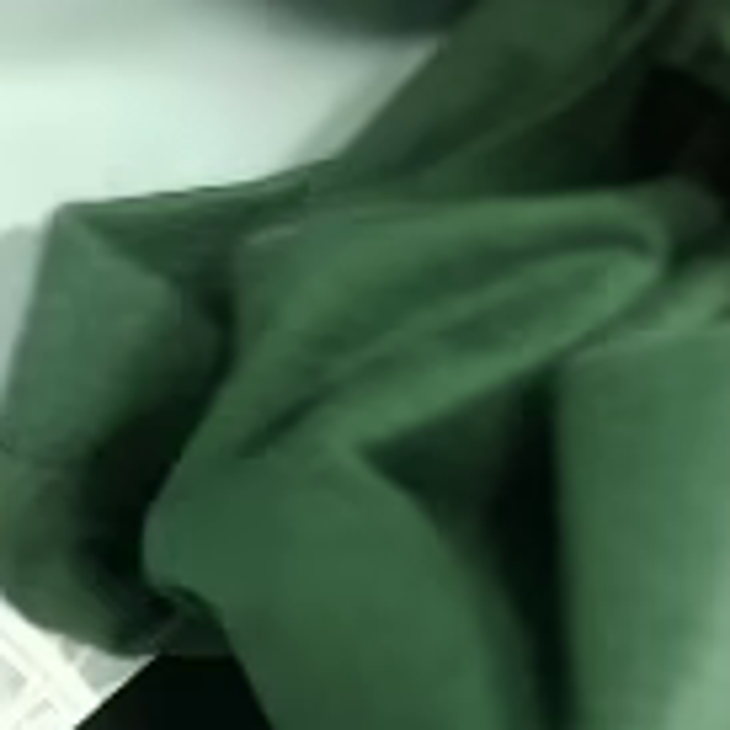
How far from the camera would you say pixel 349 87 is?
6.82 inches

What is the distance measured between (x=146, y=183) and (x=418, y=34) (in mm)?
47

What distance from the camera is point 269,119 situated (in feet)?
0.542

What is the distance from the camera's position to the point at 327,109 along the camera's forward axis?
0.172 meters

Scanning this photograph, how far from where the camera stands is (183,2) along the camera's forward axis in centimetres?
14.8

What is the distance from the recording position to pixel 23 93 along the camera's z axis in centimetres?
13.8

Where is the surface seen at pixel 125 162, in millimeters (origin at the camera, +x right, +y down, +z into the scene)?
(-28, -24, 151)

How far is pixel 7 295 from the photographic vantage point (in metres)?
0.147

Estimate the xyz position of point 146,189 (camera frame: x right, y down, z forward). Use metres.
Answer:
(-0.026, -0.021, 0.155)

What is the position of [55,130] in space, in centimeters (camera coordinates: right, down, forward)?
(-3.4, -2.6, 14.3)

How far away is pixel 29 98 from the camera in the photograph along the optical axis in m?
0.138

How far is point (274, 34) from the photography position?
0.160 metres

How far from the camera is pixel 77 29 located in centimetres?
13.9

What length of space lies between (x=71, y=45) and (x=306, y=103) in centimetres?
3.8
